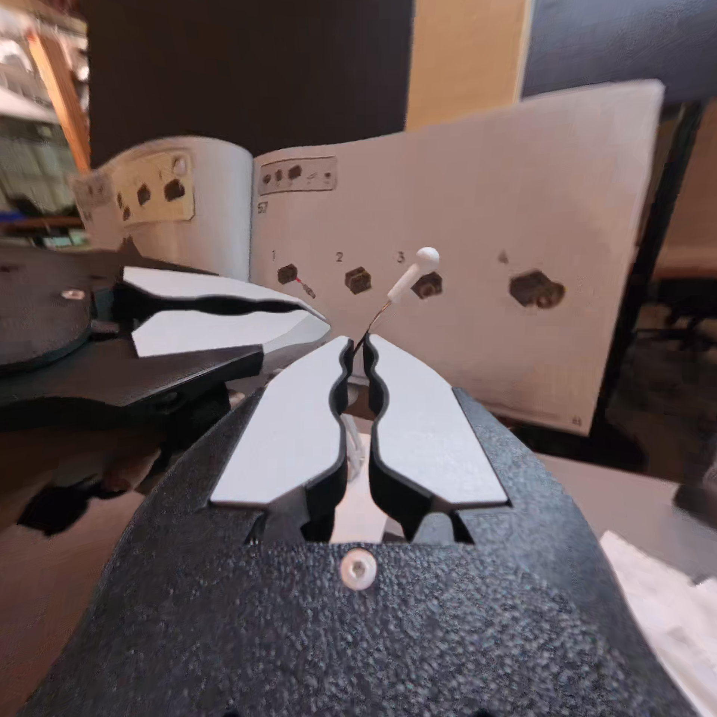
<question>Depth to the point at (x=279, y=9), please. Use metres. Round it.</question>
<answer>approximately 0.17 m</answer>
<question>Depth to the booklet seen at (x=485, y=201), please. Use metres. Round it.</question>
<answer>approximately 0.13 m</answer>
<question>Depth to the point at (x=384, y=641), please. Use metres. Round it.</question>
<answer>approximately 0.04 m</answer>
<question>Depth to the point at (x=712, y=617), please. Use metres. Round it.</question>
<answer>approximately 0.19 m</answer>
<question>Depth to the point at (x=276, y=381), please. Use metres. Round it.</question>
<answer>approximately 0.10 m</answer>
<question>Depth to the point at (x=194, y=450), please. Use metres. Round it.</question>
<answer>approximately 0.07 m</answer>
